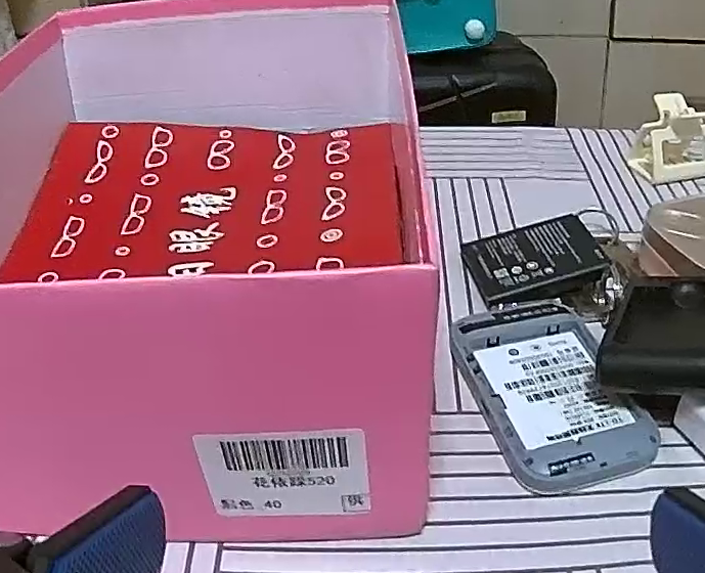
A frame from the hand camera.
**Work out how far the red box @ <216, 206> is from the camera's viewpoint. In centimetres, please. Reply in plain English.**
It's roughly 39.6 cm from the lens.

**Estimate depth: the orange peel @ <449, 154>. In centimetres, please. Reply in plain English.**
I can't see the orange peel here.

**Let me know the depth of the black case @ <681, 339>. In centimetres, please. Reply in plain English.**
Close to 27.4 cm.

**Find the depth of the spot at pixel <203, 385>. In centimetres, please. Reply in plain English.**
That's 20.2 cm.

